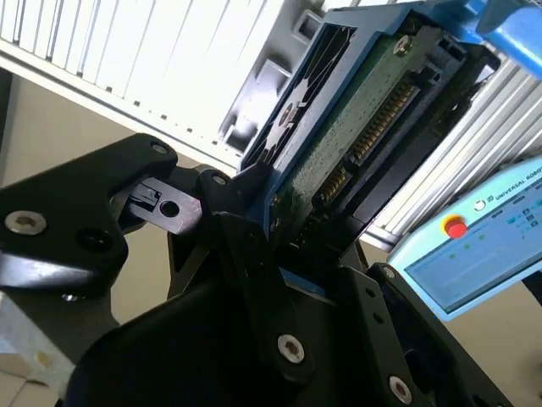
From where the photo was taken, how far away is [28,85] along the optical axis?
4.070ft

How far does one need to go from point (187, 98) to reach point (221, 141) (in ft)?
0.249

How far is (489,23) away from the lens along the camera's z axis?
7.2 cm

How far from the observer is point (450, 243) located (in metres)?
0.551

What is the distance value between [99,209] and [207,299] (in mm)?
33

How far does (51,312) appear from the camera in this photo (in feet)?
0.199

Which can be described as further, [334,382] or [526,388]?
[526,388]

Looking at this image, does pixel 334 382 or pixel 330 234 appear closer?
pixel 334 382

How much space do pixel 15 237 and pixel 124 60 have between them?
459 millimetres

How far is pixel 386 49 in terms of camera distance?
10.1 cm

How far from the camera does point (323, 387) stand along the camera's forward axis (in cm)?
7.0

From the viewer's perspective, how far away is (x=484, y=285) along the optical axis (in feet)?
1.978

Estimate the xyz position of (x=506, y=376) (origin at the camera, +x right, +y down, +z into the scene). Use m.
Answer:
(1.605, 1.177, 2.243)

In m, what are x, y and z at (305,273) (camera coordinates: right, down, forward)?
(0.012, 0.024, 0.112)

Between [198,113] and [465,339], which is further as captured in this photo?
[465,339]

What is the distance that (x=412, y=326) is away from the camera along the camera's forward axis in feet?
0.341

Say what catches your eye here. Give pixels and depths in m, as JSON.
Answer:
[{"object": "disk", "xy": [355, 126], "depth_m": 0.101}]

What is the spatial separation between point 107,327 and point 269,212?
74mm
